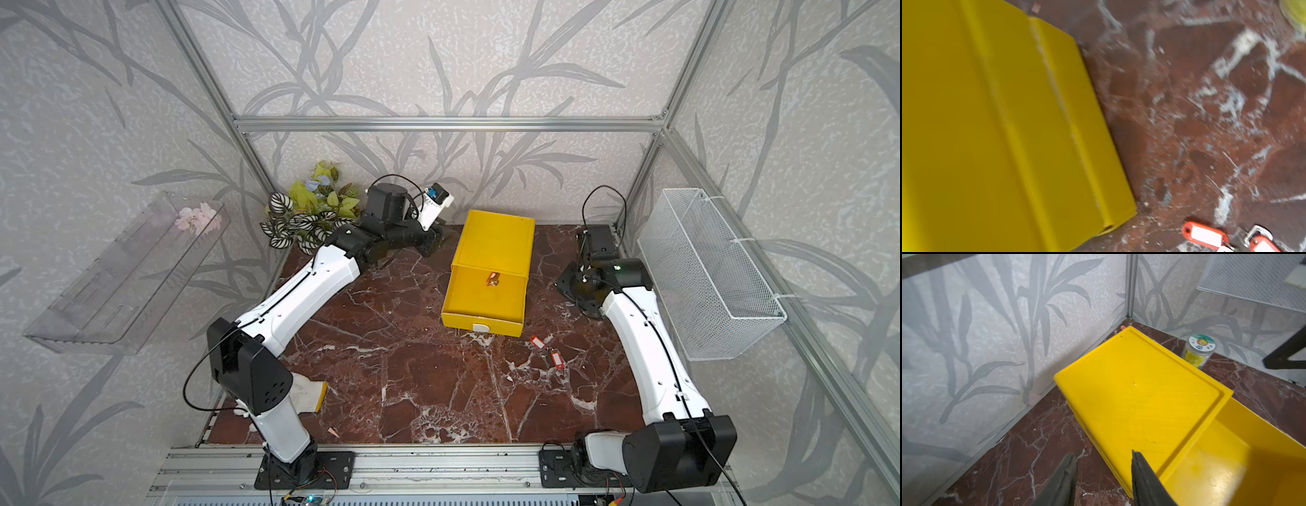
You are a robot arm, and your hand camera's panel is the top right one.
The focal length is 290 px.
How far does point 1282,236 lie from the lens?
25.1 cm

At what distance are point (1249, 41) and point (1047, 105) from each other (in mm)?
200

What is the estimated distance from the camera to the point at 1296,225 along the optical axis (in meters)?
0.245

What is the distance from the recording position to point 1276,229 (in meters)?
0.254

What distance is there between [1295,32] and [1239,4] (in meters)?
0.059

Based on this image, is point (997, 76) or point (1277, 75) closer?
point (997, 76)

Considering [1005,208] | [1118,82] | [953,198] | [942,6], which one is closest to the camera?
[953,198]

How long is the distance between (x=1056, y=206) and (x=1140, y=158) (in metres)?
0.134

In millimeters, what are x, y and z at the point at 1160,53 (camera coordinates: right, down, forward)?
(63, -73, 317)

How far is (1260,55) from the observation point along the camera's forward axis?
26.7 cm

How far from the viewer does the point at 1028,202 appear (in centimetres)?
20.2

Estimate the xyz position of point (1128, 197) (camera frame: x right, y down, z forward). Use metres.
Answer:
(0.028, 0.073, 0.312)

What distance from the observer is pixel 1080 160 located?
0.890 ft

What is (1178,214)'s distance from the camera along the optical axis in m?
0.304

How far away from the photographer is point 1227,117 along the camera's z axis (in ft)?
0.920

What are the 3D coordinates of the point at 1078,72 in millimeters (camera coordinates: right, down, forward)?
(-25, -54, 337)

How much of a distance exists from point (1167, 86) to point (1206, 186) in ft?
0.356

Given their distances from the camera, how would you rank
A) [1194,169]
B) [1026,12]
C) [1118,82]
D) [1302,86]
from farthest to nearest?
1. [1026,12]
2. [1118,82]
3. [1194,169]
4. [1302,86]

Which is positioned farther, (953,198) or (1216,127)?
(1216,127)

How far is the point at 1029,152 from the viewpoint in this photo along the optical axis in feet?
0.719

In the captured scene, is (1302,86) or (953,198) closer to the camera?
(953,198)

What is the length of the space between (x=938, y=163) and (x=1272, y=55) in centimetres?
27.4

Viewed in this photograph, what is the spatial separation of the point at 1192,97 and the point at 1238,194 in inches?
4.16
